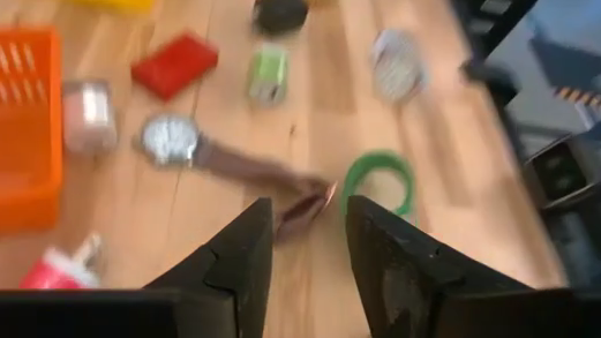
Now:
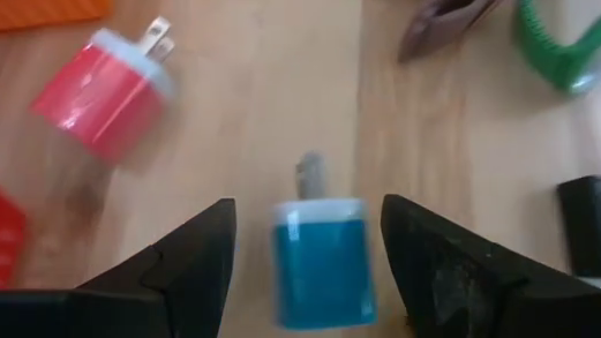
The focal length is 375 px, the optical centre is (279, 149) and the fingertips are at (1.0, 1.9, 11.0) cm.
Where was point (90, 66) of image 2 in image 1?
[46, 278]
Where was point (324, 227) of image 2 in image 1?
out of view
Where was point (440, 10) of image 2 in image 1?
[286, 217]
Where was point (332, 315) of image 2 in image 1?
out of view
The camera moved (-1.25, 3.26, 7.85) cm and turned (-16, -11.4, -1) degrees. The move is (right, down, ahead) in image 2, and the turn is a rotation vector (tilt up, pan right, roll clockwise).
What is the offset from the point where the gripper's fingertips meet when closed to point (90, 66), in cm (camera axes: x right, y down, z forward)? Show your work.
Same point in image 1: (46, 278)
Lens distortion: small
Without the rotation = (46, 278) rotated by (16, 11.4, 1) degrees = (147, 159)
Parallax in y = 159 - 66 = 93 px
Pixels from centre = 159 - 149 = 10 px
Depth = (focal length * move down - pixels from centre * move ahead) / parallax = (375 * 3.26 - 10 * 7.85) / 93 = (1222.5 - 78.5) / 93 = 1144 / 93 = 12.3 cm
Right of the camera = (x - centre x) * depth / focal length = (90 - 279) * 12.3 / 375 = -6.2 cm
Down from the camera = (y - centre y) * depth / focal length = (66 - 149) * 12.3 / 375 = -2.7 cm
From the fingertips = (right, down, depth) - fingertips = (-6.2, -2.7, 12.3) - (1.0, 1.9, 11.0) = (-7.2, -4.6, 1.3) cm
Between the fingers? no
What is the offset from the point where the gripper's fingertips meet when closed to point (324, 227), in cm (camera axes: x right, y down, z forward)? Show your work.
Same point in image 1: out of view, so can't triangulate
Depth: about 10.2 cm
Right of the camera = (x - centre x) * depth / focal length = (324 - 279) * 10.2 / 375 = 1.2 cm
Down from the camera = (y - centre y) * depth / focal length = (227 - 149) * 10.2 / 375 = 2.1 cm
From the fingertips = (right, down, depth) - fingertips = (1.2, 2.1, 10.2) - (1.0, 1.9, 11.0) = (0.2, 0.2, -0.8) cm
Between the fingers? yes
